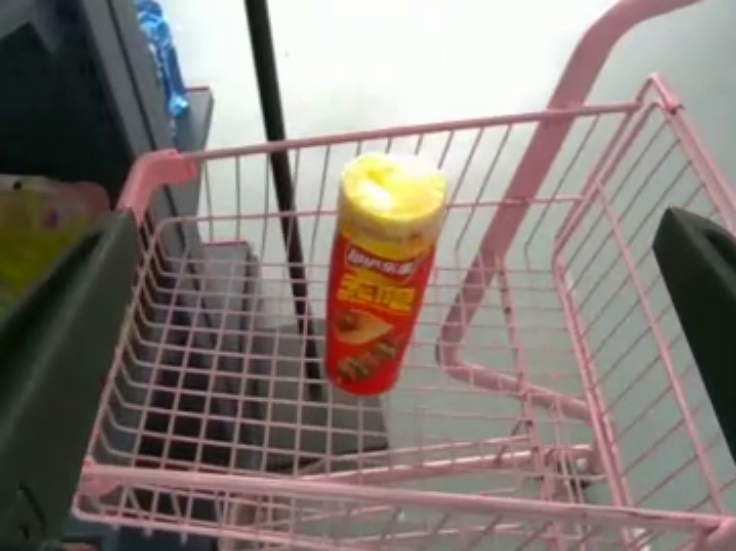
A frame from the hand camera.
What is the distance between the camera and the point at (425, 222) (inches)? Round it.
16 in
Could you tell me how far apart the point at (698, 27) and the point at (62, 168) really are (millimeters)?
2061 mm
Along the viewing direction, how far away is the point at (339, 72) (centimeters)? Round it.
201 cm
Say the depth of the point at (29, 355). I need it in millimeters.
87 mm
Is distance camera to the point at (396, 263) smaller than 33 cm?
no
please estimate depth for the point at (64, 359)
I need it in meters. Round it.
0.09 m
